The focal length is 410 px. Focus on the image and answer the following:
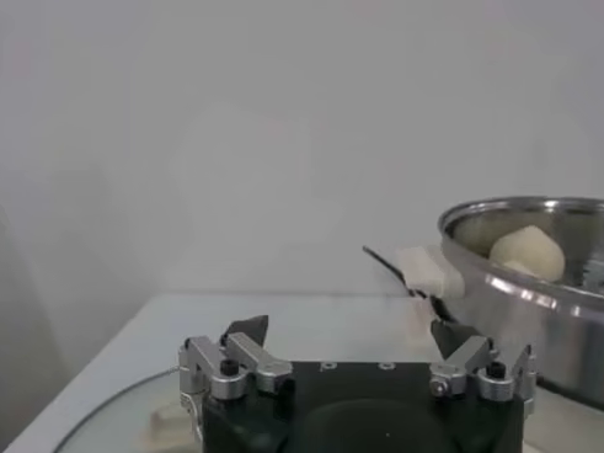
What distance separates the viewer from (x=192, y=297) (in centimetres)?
70.4

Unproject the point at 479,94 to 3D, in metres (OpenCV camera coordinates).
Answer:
(0.259, -0.193, 0.573)

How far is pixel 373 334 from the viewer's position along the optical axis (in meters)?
0.586

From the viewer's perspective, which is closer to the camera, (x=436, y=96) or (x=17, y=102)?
(x=436, y=96)

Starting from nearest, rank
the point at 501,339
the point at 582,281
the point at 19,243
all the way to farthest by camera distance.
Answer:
the point at 501,339 < the point at 582,281 < the point at 19,243

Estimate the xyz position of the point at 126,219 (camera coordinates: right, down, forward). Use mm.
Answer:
(-291, -11, 691)

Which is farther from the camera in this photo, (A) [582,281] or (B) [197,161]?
(B) [197,161]

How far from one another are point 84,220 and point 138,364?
0.296 m

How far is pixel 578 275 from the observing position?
0.428m

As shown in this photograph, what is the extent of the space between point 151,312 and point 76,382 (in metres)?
0.170

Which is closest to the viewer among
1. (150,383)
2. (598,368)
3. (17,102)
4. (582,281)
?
(598,368)

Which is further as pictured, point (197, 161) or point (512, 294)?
point (197, 161)

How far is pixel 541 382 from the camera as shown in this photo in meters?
0.258

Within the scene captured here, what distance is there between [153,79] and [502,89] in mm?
516

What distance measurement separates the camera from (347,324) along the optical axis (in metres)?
0.613

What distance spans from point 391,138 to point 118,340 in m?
0.494

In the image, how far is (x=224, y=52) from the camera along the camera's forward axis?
596 mm

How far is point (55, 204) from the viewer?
69.3cm

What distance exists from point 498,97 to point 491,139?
61mm

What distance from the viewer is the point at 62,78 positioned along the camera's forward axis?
24.83 inches

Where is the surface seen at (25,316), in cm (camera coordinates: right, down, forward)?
(-50.0, 16.4, 76.1)

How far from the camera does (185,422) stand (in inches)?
14.76

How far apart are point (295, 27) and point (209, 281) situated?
0.428 m
